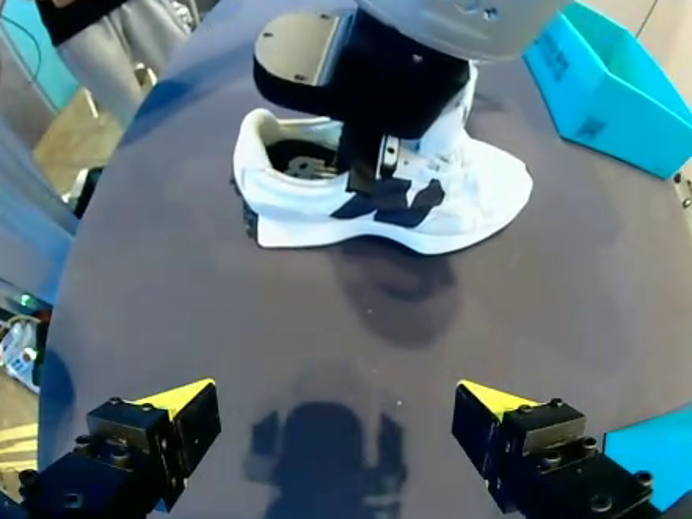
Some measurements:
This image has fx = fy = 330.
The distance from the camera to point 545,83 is 42 cm.
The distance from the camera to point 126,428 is 6 cm.
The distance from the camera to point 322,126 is 28 cm.
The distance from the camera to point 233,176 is 34 cm.
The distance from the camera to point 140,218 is 32 cm.
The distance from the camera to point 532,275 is 31 cm.
